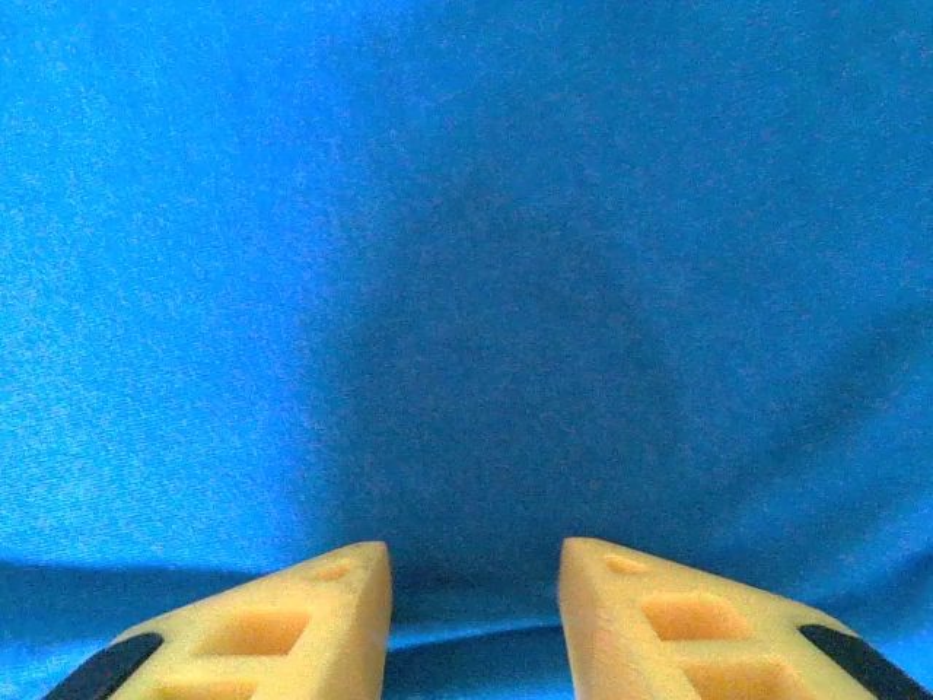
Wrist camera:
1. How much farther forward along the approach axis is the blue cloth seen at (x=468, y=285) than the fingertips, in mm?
The approach-axis offset between the TCP and the blue cloth seen at (x=468, y=285) is 15 millimetres.
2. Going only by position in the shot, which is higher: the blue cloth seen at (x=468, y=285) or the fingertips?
In the shot, the blue cloth seen at (x=468, y=285) appears higher than the fingertips.
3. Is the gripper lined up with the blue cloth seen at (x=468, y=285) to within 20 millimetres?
nope
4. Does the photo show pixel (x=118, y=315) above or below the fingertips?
Pixel (x=118, y=315) appears above the fingertips in the photo.
